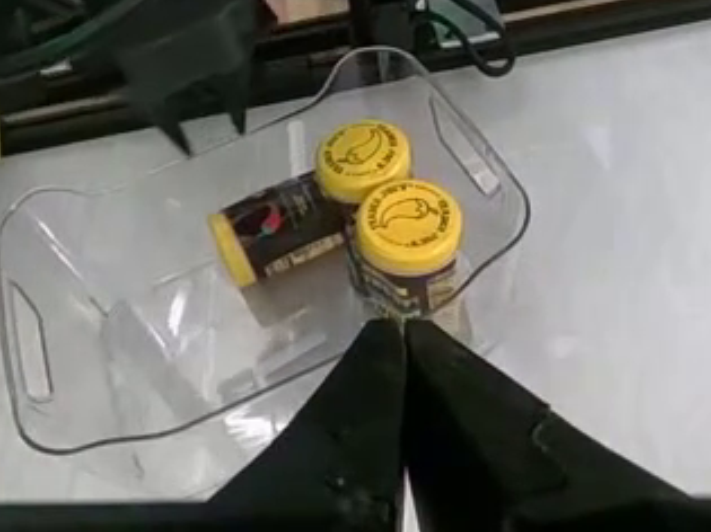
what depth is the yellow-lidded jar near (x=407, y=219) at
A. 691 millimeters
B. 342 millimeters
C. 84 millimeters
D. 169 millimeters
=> B. 342 millimeters
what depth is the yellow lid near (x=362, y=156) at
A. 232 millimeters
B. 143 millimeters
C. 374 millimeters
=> C. 374 millimeters
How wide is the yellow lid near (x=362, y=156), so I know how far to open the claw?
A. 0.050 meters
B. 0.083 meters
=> A. 0.050 meters
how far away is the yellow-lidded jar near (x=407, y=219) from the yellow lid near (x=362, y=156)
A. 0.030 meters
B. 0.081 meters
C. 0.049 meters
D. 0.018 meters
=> C. 0.049 meters
